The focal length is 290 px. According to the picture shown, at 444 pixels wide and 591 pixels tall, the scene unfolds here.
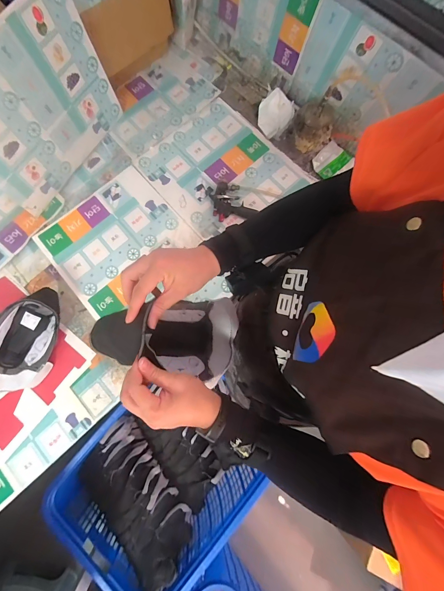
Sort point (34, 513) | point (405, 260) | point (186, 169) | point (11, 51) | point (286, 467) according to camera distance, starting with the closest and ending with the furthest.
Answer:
point (405, 260) < point (286, 467) < point (11, 51) < point (186, 169) < point (34, 513)

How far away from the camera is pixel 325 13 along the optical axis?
0.74 meters

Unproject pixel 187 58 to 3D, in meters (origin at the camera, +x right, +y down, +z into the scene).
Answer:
(-0.137, -0.905, 0.998)

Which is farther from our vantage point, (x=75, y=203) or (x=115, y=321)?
(x=75, y=203)

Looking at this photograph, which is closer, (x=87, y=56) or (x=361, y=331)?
(x=361, y=331)

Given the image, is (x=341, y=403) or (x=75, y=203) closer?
(x=341, y=403)

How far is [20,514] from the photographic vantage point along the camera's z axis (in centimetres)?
128.8

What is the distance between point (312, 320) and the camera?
0.36m

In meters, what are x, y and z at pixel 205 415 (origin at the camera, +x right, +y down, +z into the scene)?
(-0.028, 0.157, 0.401)

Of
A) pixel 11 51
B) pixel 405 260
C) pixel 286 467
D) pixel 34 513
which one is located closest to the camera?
pixel 405 260

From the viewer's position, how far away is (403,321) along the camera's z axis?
0.28 m

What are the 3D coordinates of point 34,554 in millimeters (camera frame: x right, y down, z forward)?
(-846, 1139, 1291)

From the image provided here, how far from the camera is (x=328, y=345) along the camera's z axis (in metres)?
0.33

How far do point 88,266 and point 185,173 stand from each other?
1.419 ft

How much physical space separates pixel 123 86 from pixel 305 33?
2.062 feet

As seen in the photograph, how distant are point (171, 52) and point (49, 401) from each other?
49.54 inches

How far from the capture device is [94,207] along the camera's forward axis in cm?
85.0

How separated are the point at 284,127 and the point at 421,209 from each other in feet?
2.74

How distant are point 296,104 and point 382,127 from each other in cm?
78.1

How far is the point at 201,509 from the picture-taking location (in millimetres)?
1344

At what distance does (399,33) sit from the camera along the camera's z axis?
673mm

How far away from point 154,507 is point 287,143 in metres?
1.50

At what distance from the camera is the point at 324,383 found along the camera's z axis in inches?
12.88
